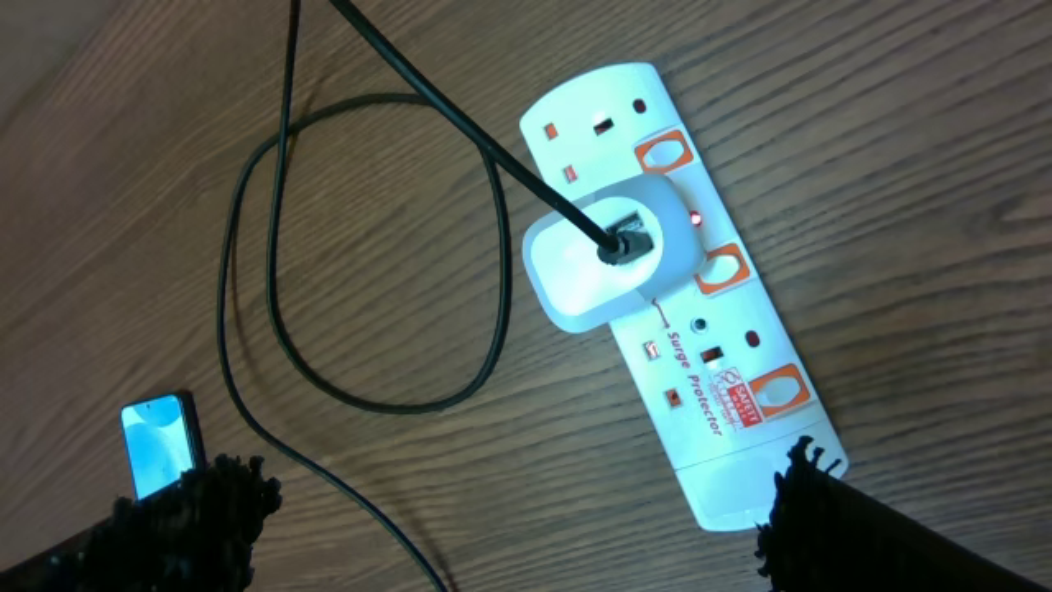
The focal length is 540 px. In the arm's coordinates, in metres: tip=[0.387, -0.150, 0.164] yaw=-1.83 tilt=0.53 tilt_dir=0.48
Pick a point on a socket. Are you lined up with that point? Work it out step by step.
Socket: at (722, 379)
Spot straight below the gripper: (648, 360)
Offset right in the picture ~ 0.030 m
Offset up in the picture ~ -0.005 m
Picture right, in the arm's axes = (cos(yaw), sin(yaw)) = (cos(-1.83), sin(-1.83)) = (-0.256, -0.967)
Picture up, in the arm's axes = (-sin(yaw), cos(yaw)) = (0.967, -0.256)
Move = offset right * picture right + offset up * picture up = 0.030 * (-0.256, -0.967) + (-0.005) * (0.967, -0.256) = (-0.013, -0.028) m
New position = tip + move = (0.387, -0.150) + (-0.013, -0.028) = (0.374, -0.178) m
Distance to move = sqrt((-0.013)**2 + (-0.028)**2) = 0.031 m
Lined up (within 0.02 m)? 0.031 >= 0.02, so no
